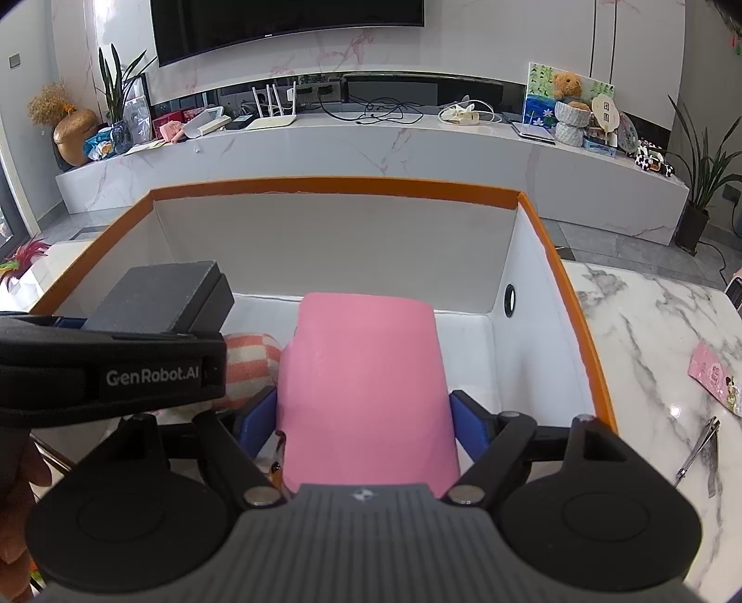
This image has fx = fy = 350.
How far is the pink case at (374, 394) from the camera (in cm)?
13.5
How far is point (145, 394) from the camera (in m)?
0.076
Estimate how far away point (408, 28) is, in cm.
100.0
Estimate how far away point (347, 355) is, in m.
0.138
